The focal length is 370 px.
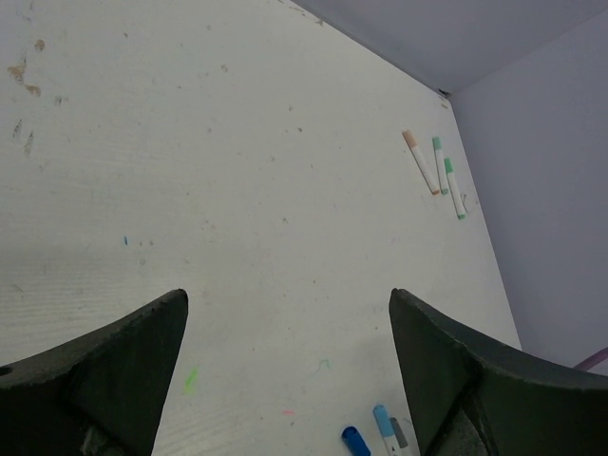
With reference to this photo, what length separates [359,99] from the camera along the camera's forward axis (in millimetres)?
560

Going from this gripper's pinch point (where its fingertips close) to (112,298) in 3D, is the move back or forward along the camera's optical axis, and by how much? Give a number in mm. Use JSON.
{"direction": "forward", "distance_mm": 98}

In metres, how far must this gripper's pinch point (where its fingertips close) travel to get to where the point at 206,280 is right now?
0.17

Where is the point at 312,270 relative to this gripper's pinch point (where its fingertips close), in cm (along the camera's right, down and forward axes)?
(1.0, 1.6, 23.8)

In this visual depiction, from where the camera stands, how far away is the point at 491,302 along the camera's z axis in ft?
2.29

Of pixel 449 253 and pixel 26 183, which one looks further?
pixel 449 253

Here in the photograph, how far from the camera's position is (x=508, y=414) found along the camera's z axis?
6.4 cm

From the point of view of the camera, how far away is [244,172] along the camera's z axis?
1.179ft

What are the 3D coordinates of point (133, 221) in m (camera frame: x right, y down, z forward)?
(-0.130, -0.007, 0.271)

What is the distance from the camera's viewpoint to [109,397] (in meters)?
0.09

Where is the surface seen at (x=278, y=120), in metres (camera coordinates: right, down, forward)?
(-0.035, -0.125, 0.417)

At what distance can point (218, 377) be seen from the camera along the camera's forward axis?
0.28 metres

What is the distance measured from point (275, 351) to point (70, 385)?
0.27 m

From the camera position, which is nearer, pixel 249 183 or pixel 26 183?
pixel 26 183

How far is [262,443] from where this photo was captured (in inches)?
11.52

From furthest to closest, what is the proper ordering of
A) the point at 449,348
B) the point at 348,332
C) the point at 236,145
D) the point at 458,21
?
the point at 458,21 > the point at 348,332 > the point at 236,145 > the point at 449,348

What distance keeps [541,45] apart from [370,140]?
1.596 feet

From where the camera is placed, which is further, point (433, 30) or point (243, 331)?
point (433, 30)

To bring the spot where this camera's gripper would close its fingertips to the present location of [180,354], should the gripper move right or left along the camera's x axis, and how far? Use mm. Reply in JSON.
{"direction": "left", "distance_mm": 86}

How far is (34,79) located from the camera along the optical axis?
0.25 m

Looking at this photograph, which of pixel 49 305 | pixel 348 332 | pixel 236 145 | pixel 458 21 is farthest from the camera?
pixel 458 21

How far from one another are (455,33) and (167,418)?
72.6 cm

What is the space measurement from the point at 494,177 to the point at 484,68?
0.23 meters

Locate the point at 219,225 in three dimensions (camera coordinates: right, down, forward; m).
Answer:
(-0.078, -0.005, 0.322)

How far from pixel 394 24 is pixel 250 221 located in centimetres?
47.2

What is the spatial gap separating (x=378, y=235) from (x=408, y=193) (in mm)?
128

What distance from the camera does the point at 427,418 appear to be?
4.13 inches
